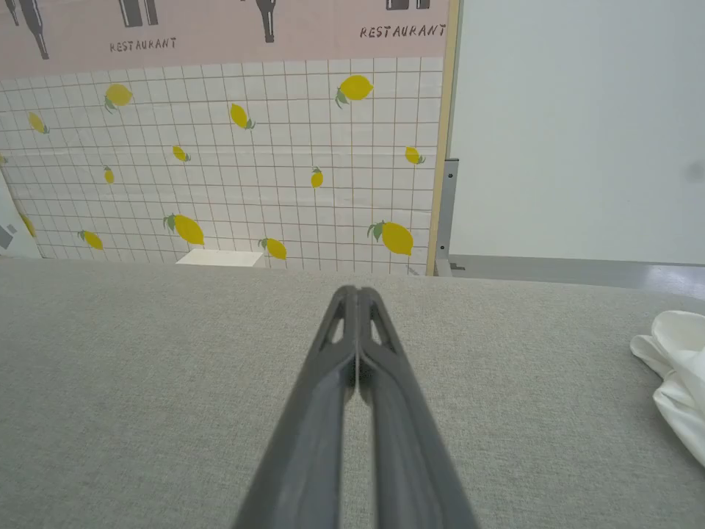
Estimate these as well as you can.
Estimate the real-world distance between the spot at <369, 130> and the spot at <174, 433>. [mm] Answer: about 751mm
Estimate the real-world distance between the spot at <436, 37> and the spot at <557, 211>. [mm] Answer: about 598mm
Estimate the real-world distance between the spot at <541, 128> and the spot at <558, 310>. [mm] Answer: about 753mm
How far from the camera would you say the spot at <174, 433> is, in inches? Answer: about 9.3in
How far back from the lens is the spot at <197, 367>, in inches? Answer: about 11.5in
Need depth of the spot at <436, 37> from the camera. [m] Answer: about 0.733m
